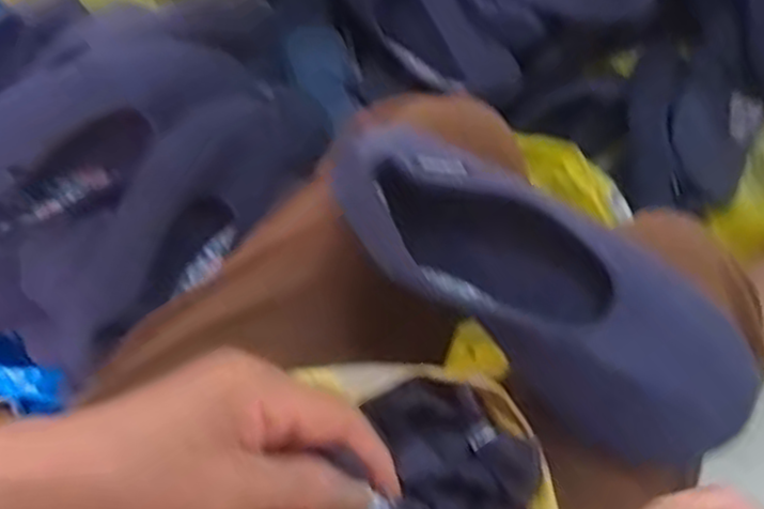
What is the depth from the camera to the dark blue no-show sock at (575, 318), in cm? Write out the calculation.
Edges: (357, 127), (723, 445)
True size across the view ~ 25.7 cm
Size in the image = sqrt((723 - 357)**2 + (445 - 127)**2) = 485 px
Focal length ~ 790 px
Distance from the camera = focal length * true size / size in the image = 790 * 25.7 / 485 = 41.9 cm
